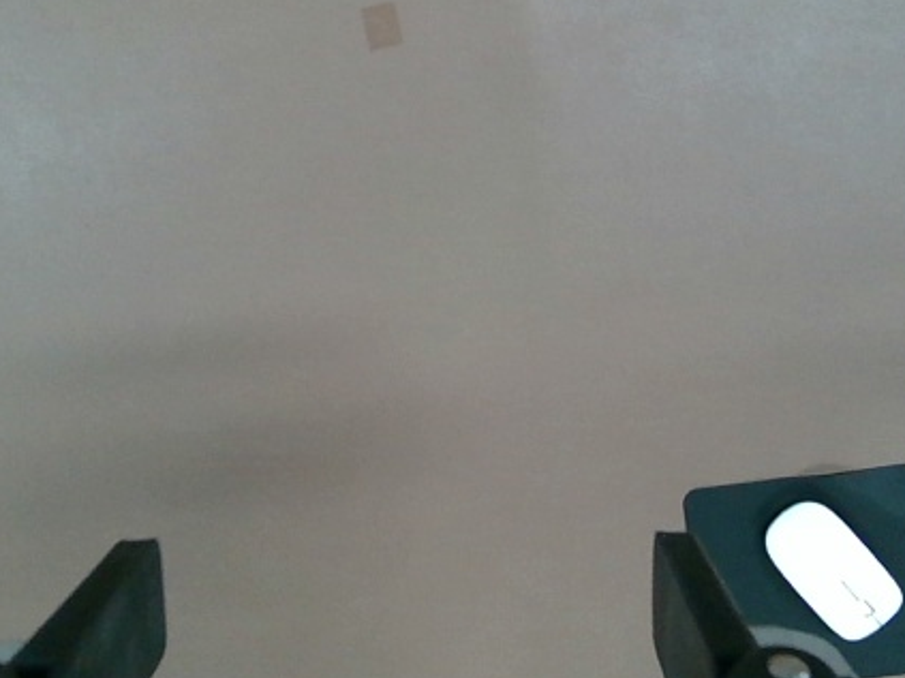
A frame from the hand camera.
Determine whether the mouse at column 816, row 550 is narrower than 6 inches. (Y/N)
Y
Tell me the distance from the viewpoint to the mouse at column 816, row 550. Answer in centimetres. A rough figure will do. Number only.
58
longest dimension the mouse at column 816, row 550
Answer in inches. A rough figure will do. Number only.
4
